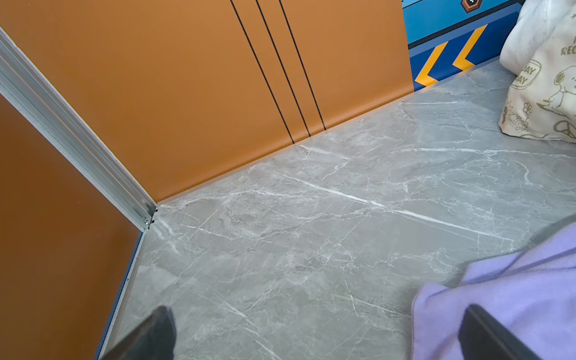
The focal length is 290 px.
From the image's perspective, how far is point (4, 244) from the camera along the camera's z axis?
0.419 metres

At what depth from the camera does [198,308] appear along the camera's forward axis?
1.359ft

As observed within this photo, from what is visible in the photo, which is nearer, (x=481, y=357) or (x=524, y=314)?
(x=481, y=357)

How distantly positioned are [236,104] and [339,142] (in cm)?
20.7

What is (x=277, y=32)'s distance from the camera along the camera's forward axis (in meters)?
0.499

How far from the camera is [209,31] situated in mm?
491

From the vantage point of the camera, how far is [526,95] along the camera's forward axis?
1.106 feet

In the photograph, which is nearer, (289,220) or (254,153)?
(289,220)

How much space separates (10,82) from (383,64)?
0.606m

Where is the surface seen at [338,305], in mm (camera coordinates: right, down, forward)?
(58, 129, 334)

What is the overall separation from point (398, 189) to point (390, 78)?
0.264 m

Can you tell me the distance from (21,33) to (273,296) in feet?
1.692

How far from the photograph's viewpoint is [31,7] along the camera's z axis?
1.488ft

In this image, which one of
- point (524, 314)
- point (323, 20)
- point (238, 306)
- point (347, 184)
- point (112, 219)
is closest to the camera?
point (524, 314)

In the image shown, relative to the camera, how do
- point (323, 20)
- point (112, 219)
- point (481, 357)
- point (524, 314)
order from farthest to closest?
point (112, 219), point (323, 20), point (524, 314), point (481, 357)

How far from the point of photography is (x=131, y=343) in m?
0.082

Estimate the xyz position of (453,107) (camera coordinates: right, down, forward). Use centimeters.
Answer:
(29.0, -11.8, 47.5)

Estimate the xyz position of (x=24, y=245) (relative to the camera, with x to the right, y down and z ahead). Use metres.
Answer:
(-0.343, 0.078, 0.441)

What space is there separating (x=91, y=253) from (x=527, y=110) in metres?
0.684

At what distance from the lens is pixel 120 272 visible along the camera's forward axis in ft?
1.902

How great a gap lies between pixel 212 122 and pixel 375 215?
358 mm

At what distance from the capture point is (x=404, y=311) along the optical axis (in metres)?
0.300
